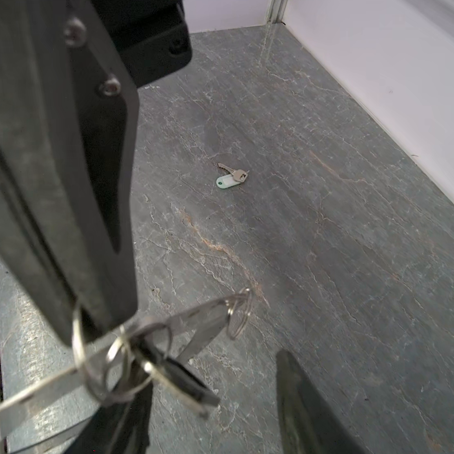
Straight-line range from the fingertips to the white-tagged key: 37.4 cm.
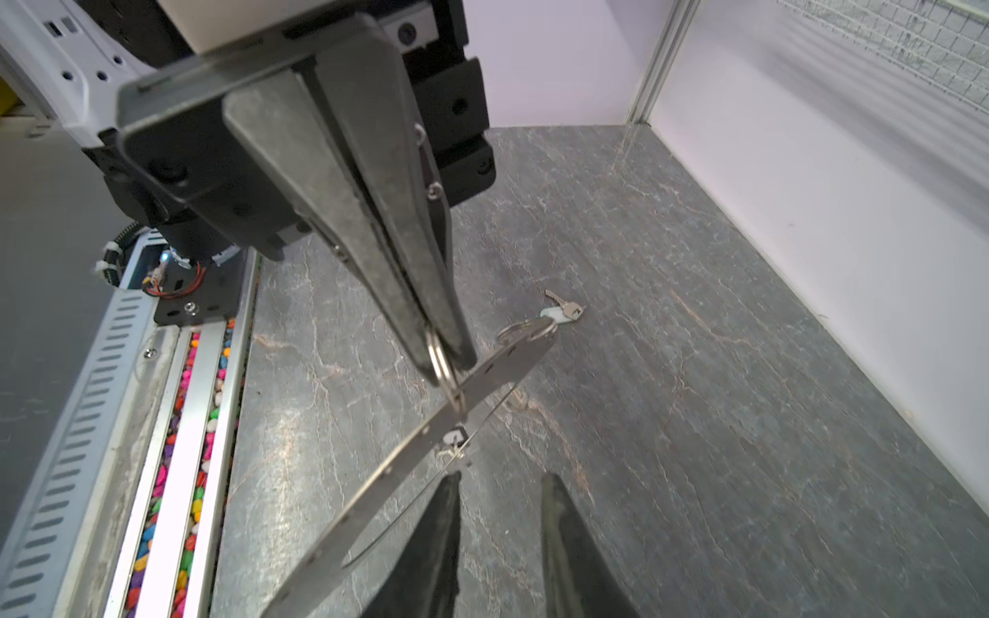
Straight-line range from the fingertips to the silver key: 35.1 cm.
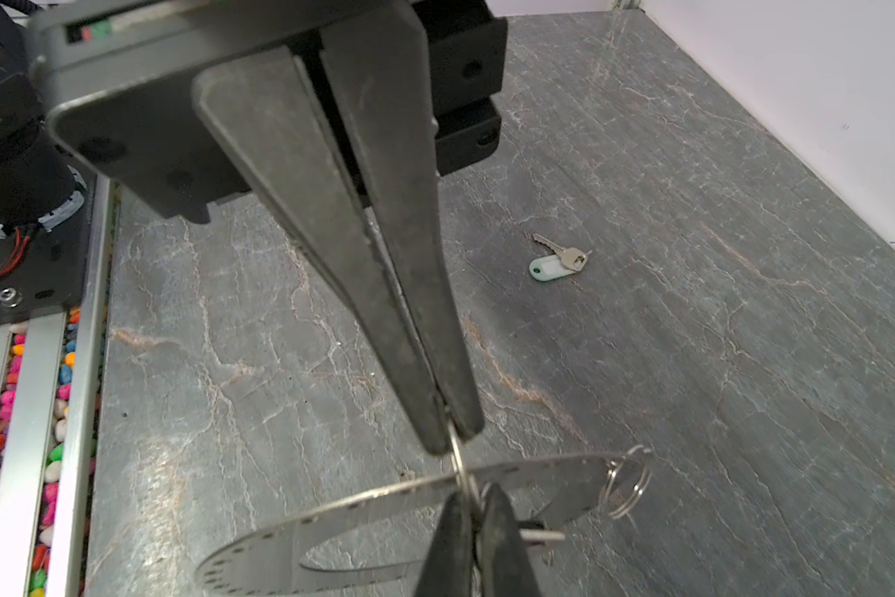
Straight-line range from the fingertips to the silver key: 33.6 cm.
